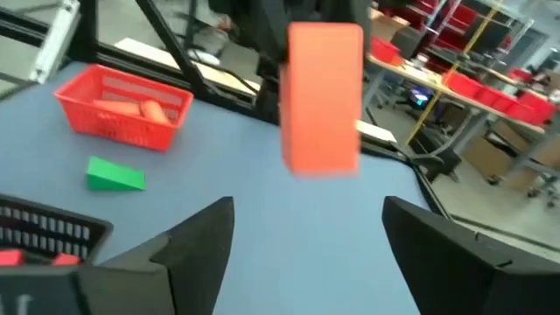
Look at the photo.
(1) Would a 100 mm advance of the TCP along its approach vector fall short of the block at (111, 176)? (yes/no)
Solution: yes
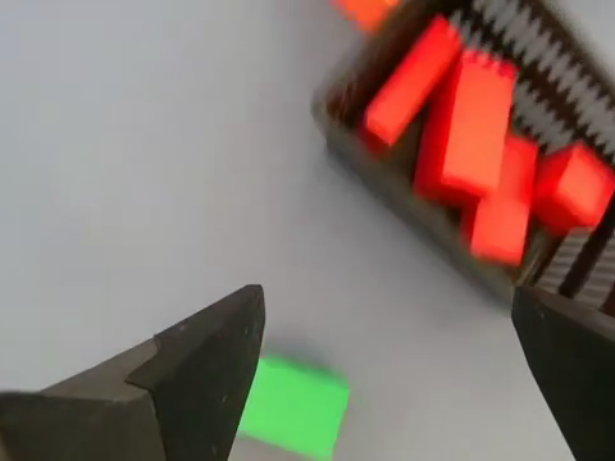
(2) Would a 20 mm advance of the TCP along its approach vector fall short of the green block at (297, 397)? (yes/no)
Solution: yes
